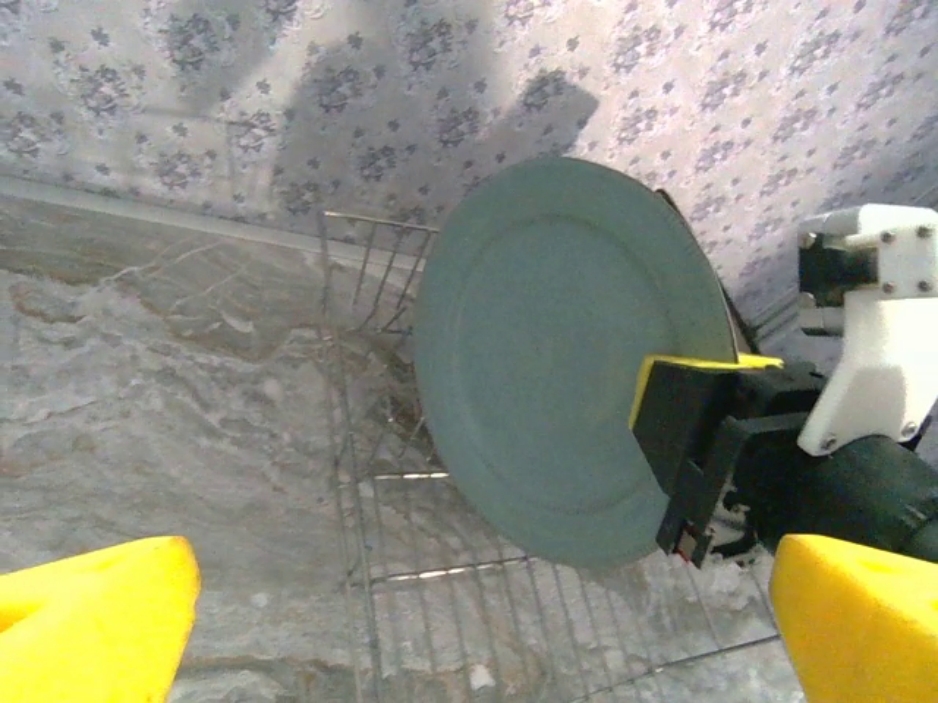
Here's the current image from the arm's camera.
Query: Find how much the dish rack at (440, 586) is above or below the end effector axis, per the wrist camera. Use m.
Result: 0.304 metres down
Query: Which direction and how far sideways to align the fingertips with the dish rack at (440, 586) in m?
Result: 0.034 metres to the left
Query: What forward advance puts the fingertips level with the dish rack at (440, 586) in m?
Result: About 0.272 metres
